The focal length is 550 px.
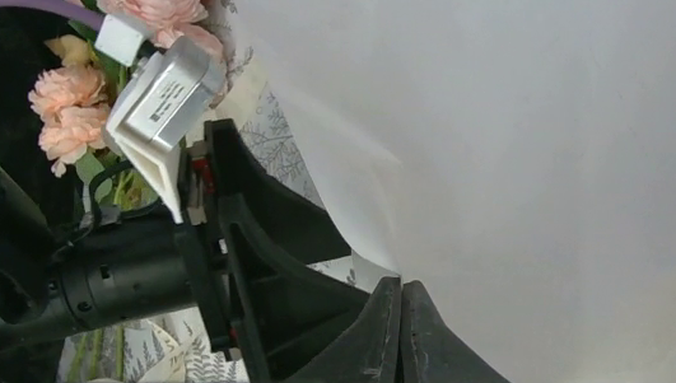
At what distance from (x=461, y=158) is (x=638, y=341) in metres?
0.144

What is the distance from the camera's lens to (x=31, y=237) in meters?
0.245

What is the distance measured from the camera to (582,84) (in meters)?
0.292

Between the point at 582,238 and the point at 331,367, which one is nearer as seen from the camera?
the point at 331,367

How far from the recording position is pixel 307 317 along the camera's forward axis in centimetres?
27.4

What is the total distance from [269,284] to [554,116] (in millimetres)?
181

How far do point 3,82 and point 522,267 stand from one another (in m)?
0.503

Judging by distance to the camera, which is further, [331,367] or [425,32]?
[425,32]

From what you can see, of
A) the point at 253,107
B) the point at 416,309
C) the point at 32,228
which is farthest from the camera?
the point at 253,107

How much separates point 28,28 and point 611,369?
1.880 ft

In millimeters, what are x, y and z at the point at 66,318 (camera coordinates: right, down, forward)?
(-127, 60, 273)

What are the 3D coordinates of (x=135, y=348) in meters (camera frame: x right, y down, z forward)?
(-0.189, 0.148, 0.537)

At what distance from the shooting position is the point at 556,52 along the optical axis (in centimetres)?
29.9

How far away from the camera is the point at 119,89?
1.731 ft

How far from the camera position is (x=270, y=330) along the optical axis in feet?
0.883

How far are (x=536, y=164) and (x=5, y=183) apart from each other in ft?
0.839

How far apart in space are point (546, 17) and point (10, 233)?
278 mm

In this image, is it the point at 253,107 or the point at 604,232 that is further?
the point at 253,107

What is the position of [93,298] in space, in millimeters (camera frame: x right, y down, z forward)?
(-114, 51, 273)

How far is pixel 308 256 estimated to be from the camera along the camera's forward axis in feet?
1.223

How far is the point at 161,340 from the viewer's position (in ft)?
1.682

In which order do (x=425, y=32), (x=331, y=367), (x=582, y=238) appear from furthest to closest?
(x=425, y=32) > (x=582, y=238) > (x=331, y=367)

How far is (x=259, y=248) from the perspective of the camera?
0.803 ft
